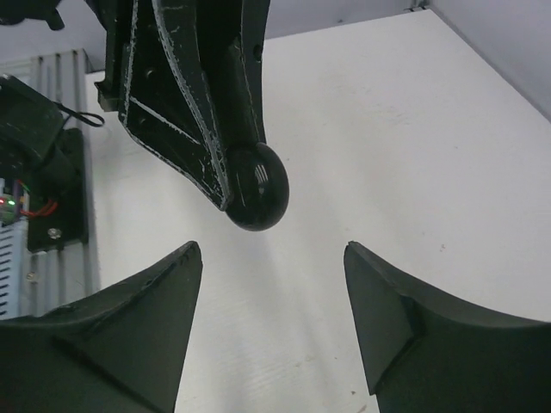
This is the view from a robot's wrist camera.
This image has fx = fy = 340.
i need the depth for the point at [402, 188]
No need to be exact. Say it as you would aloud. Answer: forty-six centimetres
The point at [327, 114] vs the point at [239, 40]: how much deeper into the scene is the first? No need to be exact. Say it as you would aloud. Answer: thirty-six centimetres
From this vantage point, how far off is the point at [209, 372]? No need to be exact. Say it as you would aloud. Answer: thirty-four centimetres
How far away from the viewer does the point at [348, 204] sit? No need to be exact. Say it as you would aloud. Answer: forty-five centimetres
